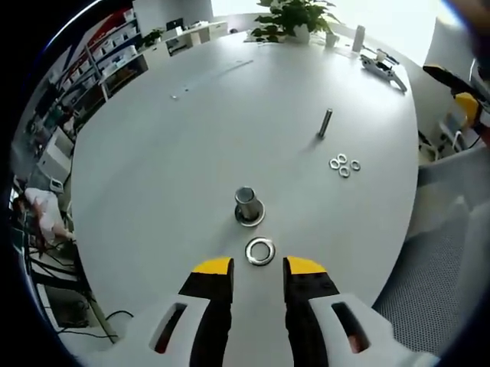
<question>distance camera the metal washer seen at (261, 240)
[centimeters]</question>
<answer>19.5 cm</answer>
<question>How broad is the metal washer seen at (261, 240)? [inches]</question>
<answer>1.4 in</answer>
